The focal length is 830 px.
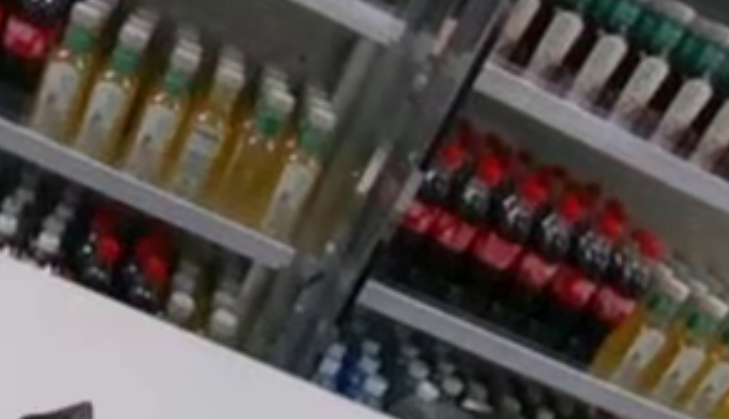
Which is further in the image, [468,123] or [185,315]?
[468,123]

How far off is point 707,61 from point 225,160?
2.364 ft

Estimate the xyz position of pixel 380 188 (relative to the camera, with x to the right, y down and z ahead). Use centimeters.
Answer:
(1.7, -2.8, 110.5)

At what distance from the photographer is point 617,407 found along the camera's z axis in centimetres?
137.2

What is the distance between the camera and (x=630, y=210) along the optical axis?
1685mm

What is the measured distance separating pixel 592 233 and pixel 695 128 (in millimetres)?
215

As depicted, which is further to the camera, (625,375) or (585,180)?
(585,180)

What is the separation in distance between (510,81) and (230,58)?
0.406m

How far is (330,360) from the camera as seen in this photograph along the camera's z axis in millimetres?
1325

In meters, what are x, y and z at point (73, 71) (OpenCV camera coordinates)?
(-0.399, -0.192, 1.087)

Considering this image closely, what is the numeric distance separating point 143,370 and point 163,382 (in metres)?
0.017

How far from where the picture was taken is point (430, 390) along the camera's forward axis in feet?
4.302

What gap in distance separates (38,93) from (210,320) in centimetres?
42.0

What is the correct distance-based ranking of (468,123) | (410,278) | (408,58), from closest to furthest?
(408,58)
(410,278)
(468,123)

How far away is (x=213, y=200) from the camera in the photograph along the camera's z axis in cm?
118.6

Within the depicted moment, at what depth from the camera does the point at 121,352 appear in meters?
0.574

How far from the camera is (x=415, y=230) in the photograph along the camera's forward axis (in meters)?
1.250

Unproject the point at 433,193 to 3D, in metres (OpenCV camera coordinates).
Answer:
(0.094, -0.024, 1.240)

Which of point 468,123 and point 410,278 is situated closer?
point 410,278

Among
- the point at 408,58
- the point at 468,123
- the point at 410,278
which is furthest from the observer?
the point at 468,123

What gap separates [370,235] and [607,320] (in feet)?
1.505

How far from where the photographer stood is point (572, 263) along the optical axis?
1.329m

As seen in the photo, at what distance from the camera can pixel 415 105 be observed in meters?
1.082
